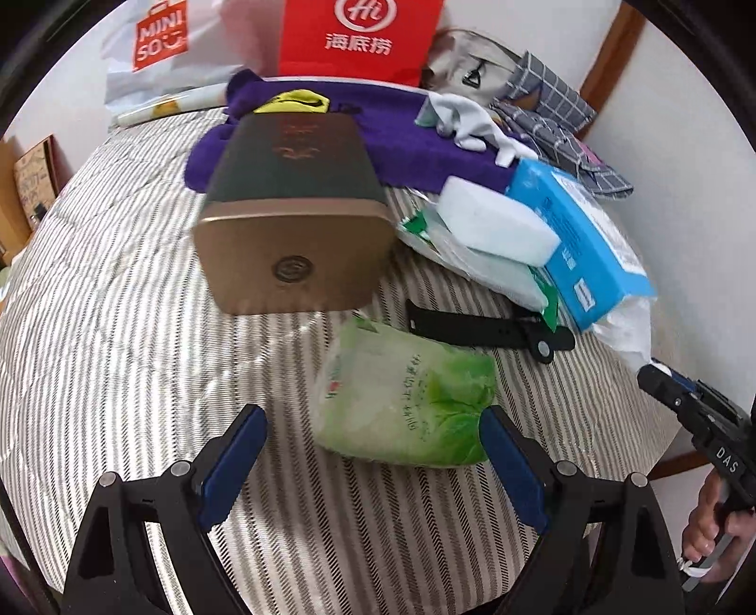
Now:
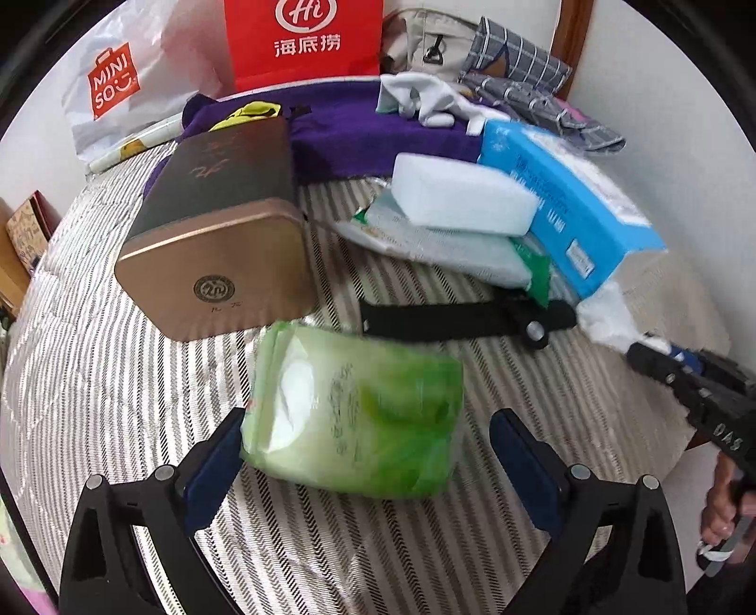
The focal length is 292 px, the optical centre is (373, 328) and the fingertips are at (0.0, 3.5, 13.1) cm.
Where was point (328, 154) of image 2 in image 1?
[381, 160]
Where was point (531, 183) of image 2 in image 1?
[552, 222]
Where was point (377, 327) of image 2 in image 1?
[422, 327]
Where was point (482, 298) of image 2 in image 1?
[503, 315]
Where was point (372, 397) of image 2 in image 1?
[438, 383]
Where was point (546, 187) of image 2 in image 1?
[564, 228]
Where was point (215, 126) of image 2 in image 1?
[267, 107]
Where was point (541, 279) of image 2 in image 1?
[552, 307]
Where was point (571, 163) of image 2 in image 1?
[589, 212]
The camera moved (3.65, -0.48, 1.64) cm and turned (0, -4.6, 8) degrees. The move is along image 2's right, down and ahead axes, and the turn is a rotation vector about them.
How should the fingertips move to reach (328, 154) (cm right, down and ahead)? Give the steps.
In image 1: (381, 160)
Lens distortion: too large to triangulate
Depth ≈ 18.1 cm
Right of the camera ≈ -3.3 cm
Down from the camera ≈ -12.5 cm
Offset = (right, down, depth) − fingertips = (-3.3, -12.5, 18.1) − (0.0, 3.5, 13.1) = (-3.3, -16.0, 5.0) cm
Between the fingers? no
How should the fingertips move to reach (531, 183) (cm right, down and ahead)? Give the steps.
In image 1: (552, 222)
Lens distortion: too large to triangulate
Depth ≈ 16.6 cm
Right of the camera ≈ 11.2 cm
Down from the camera ≈ -10.3 cm
Offset = (right, down, depth) − fingertips = (11.2, -10.3, 16.6) − (0.0, 3.5, 13.1) = (11.2, -13.8, 3.5) cm
Between the fingers? no
